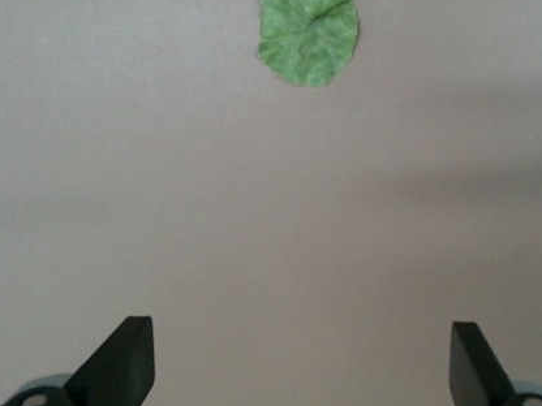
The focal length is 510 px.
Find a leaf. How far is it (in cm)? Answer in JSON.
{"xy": [309, 31], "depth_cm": 52.8}
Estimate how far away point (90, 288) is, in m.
0.591
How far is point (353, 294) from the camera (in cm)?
58.4
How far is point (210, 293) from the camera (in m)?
0.588
